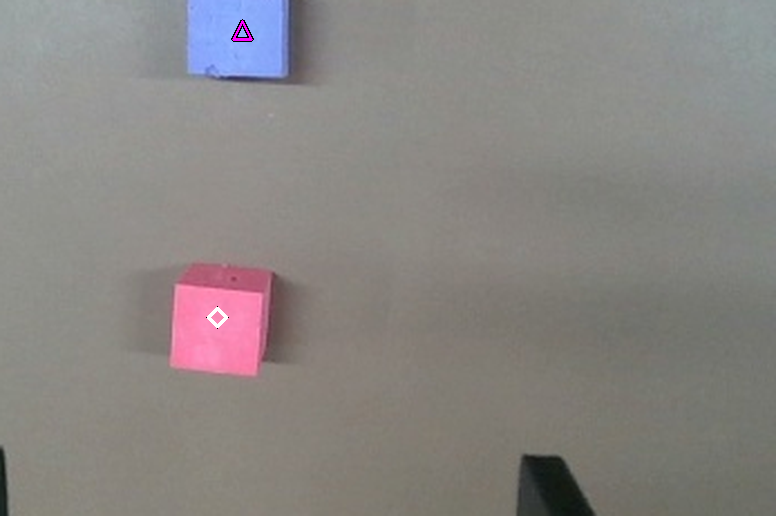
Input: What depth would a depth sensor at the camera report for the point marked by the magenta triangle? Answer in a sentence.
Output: Measured from the camera, the point marked by the magenta triangle is 22.0 inches away.
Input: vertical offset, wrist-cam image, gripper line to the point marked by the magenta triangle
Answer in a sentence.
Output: In the gripper's frame, the point marked by the magenta triangle's up/down displacement from the approach line is 4.8 inches up.
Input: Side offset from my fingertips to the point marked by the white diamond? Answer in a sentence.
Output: Centering the tool tip on the point marked by the white diamond calls for a sideways translation of 2.3 inches to the left.
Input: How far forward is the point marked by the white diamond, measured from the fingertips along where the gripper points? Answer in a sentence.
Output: In the gripper's forward direction, the gap from the tips to the point marked by the white diamond measures 16.4 inches.
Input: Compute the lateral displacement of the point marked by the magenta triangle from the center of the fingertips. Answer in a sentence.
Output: The arm's lateral step to align the jaws with the point marked by the magenta triangle is 1.5 inches to the left.
